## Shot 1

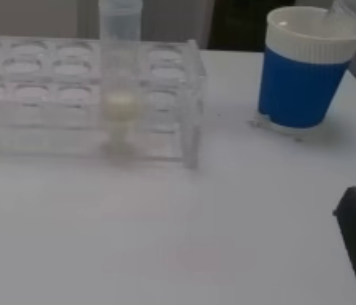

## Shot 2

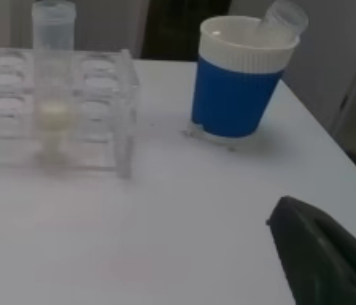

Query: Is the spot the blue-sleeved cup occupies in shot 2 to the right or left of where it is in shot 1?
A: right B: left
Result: B
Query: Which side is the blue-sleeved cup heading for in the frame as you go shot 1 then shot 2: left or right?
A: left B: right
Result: A
